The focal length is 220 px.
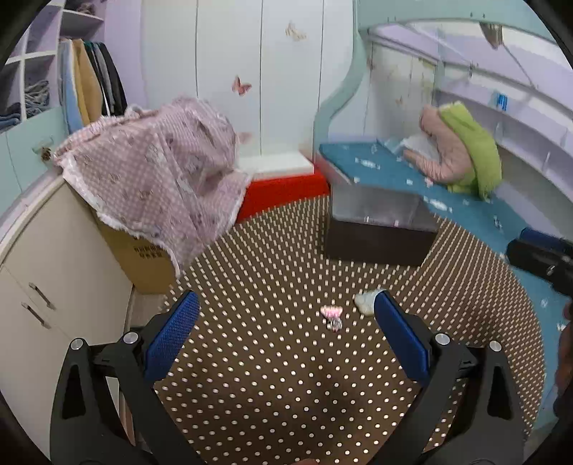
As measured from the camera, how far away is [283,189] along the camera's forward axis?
1272 mm

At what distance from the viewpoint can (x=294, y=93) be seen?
1.244m

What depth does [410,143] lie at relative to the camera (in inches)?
49.21

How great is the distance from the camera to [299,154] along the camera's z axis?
4.767 feet

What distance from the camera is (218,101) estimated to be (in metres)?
1.157

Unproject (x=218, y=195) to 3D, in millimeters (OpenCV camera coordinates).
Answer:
(-365, -190, 1131)

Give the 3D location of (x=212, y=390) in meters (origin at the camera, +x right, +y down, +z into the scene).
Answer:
(-0.068, 0.147, 0.154)

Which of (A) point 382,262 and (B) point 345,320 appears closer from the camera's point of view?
(B) point 345,320

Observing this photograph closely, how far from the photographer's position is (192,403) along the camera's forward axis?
0.140m

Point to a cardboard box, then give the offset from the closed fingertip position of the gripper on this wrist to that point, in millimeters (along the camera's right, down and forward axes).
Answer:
[140, 250], offset (-654, 57, 695)

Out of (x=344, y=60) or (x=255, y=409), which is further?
(x=344, y=60)

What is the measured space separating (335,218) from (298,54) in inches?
54.38

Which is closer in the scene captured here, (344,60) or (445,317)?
(445,317)

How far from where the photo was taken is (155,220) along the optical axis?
28.27 inches

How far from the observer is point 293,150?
1506 millimetres

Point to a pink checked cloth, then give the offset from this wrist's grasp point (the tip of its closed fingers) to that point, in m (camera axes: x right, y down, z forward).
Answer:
(154,179), offset (-0.440, -0.206, 0.496)

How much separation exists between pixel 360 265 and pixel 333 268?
38mm

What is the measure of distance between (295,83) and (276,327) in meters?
1.447

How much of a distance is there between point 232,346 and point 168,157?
0.644 metres
